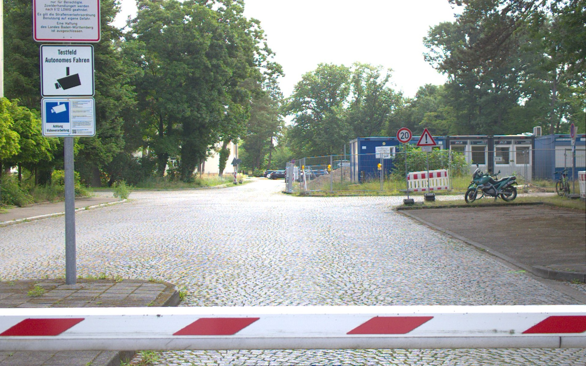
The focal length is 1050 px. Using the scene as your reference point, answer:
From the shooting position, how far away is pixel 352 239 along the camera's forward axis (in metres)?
22.6

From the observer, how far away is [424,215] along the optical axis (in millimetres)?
34789

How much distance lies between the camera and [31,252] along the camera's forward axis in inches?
750

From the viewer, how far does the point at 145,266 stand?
1586cm

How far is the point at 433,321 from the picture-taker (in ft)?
35.8

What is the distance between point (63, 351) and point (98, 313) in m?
6.96

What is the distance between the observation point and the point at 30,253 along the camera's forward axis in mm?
18781

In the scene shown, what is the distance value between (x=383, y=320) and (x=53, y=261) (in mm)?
7557

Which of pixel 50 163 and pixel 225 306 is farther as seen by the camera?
pixel 50 163

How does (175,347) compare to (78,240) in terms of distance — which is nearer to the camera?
(175,347)

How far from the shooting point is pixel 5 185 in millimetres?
42066

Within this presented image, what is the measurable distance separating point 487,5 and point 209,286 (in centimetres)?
2835

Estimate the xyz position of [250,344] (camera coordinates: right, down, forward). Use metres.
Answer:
(-0.12, 0.47, 2.99)

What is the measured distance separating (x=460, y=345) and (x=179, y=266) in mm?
13370

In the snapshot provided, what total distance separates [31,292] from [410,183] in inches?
1714

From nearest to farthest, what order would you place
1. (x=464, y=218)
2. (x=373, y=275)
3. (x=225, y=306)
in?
(x=225, y=306) < (x=373, y=275) < (x=464, y=218)

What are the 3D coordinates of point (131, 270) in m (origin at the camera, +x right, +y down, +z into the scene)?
(-2.35, 1.33, 15.39)

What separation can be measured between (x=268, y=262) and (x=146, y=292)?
5770 mm

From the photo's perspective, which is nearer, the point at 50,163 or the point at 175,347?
the point at 175,347

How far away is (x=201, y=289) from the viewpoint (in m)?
13.0

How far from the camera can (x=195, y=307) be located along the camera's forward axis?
37.6 ft

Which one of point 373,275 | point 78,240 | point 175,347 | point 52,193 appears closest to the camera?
point 175,347

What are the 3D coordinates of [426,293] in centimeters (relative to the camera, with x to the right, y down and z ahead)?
(174, 146, 1345)
